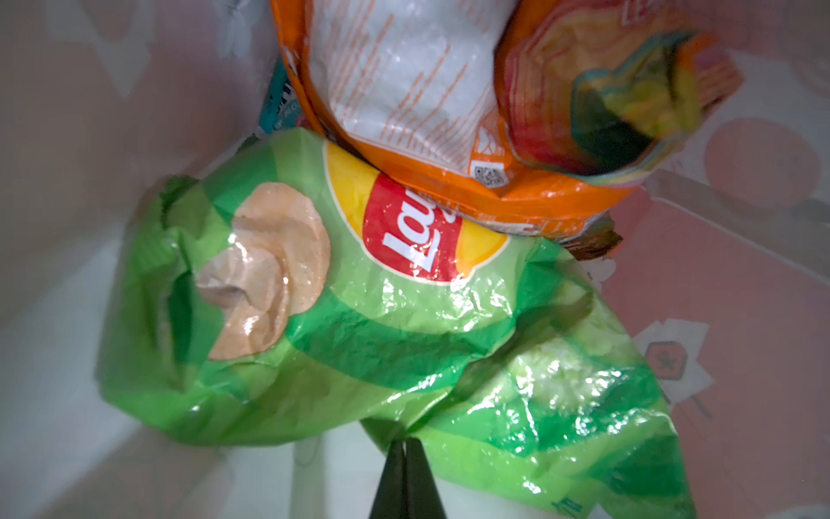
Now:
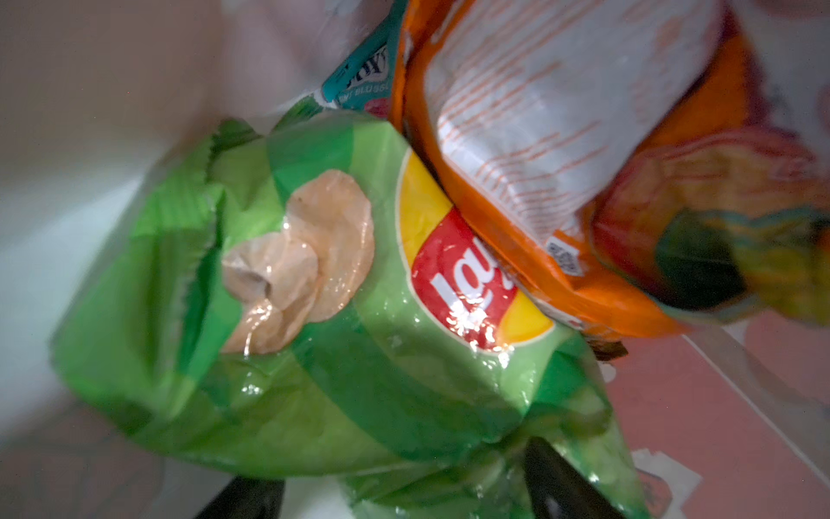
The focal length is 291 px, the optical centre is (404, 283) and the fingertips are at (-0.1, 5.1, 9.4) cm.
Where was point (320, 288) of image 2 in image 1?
[289, 282]
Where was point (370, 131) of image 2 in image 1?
[286, 140]
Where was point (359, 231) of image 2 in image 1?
[309, 225]
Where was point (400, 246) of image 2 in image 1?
[347, 224]
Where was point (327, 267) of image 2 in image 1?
[288, 262]
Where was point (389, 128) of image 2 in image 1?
[302, 131]
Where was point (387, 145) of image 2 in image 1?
[305, 146]
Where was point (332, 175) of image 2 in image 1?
[264, 188]
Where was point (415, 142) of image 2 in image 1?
[336, 134]
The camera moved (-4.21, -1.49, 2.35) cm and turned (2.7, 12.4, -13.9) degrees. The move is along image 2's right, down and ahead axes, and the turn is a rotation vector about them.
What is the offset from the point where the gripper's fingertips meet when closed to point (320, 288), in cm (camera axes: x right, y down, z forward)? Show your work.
In image 1: (289, 282)
Lens distortion: small
Corrected for the turn = (289, 282) rotated by (-2.7, -12.4, 13.9) degrees = (211, 257)
Parallax in x = 211 - 320 = -109 px
Pixels from centre = 211 - 404 = -193 px
Depth = (focal length * move right - pixels from centre * move ahead) / parallax = (291 * (-4.21) - (-193) * 2.35) / (-109) = (-1225.11 - (-453.55)) / (-109) = -771.56 / (-109) = 7.1 cm
Right of the camera = (x - centre x) * depth / focal length = (320 - 404) * 7.1 / 291 = -2.0 cm
Down from the camera = (y - centre y) * depth / focal length = (288 - 283) * 7.1 / 291 = 0.1 cm
From the fingertips = (right, down, depth) - fingertips = (-2.0, 0.1, 7.1) - (-0.1, 5.1, 9.4) = (-1.9, -5.0, -2.3) cm
Would the fingertips close on that exact spot? no
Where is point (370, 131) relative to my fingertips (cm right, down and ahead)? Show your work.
In image 1: (286, 140)
Lens distortion: small
Corrected for the turn = (286, 140) rotated by (-2.7, -12.4, 13.9) degrees = (251, 109)
Parallax in x = 251 - 370 = -119 px
Pixels from centre = 251 - 404 = -153 px
Depth = (focal length * move right - pixels from centre * move ahead) / parallax = (291 * (-4.21) - (-153) * 2.35) / (-119) = (-1225.11 - (-359.55)) / (-119) = -865.56 / (-119) = 7.3 cm
Right of the camera ~ -0.9 cm
Down from the camera ~ -3.6 cm
From the fingertips = (right, down, depth) - fingertips = (-0.9, -3.6, 7.3) - (-0.1, 5.1, 9.4) = (-0.8, -8.7, -2.1) cm
Would the fingertips close on that exact spot? no
